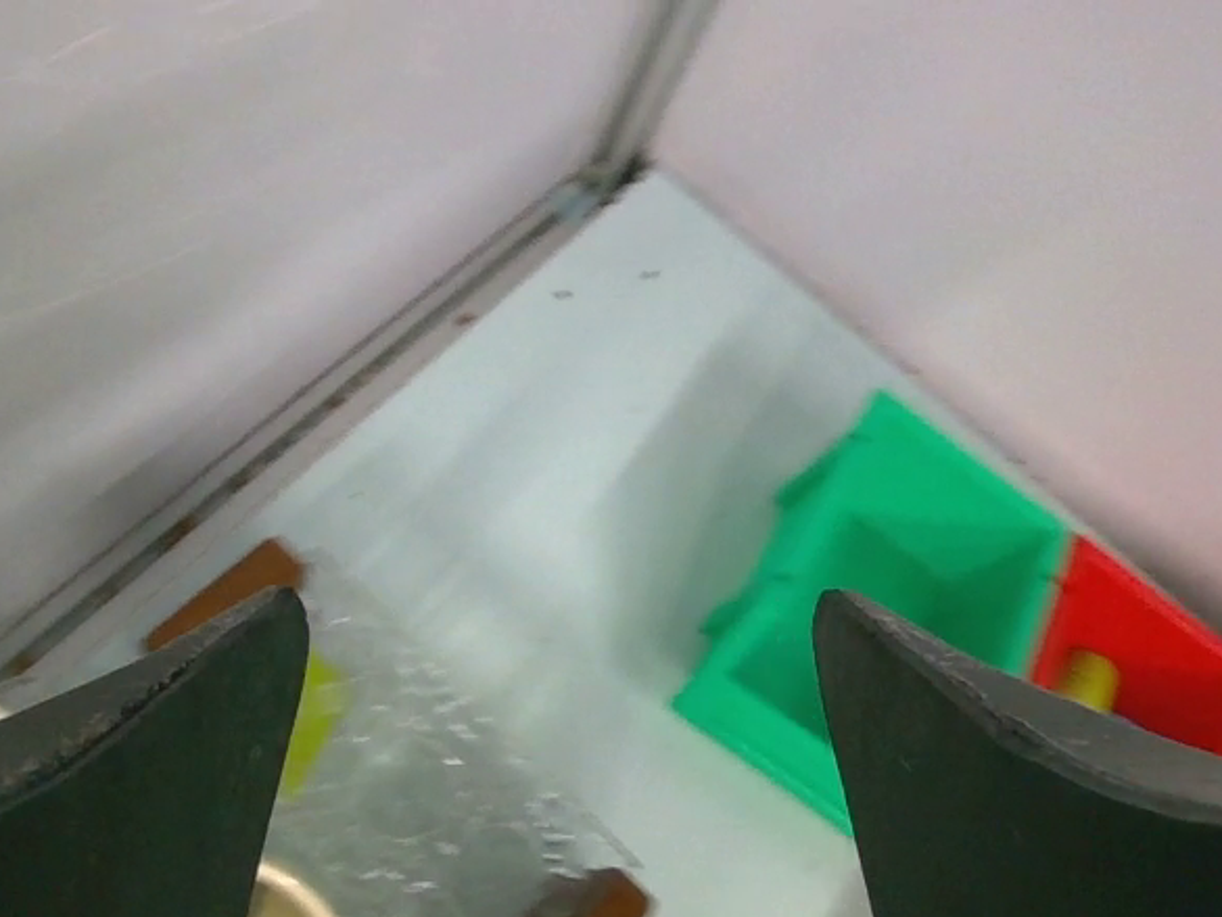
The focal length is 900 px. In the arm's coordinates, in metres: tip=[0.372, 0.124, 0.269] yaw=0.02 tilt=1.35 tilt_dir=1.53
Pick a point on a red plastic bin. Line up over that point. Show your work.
Red plastic bin: at (1197, 694)
Going straight down, the gripper lands at: (413, 799)
Offset right in the image ≈ 0.388 m
Offset up in the image ≈ 0.066 m
Image right, in the arm's axes = (cos(yaw), sin(yaw)) = (cos(0.02), sin(0.02)) = (1.000, 0.020)
Image up, in the arm's axes = (-sin(yaw), cos(yaw)) = (-0.020, 1.000)
Move = offset right × image right + offset up × image up = 0.388 × (1.000, 0.020) + 0.066 × (-0.020, 1.000) = (0.387, 0.074) m
Target = tip + move = (0.372, 0.124) + (0.387, 0.074) = (0.759, 0.198) m
Length of the move = √(0.387² + 0.074²) = 0.394 m
Lined up before the move (within 0.02 m)? 0.394 ≥ 0.02, so no
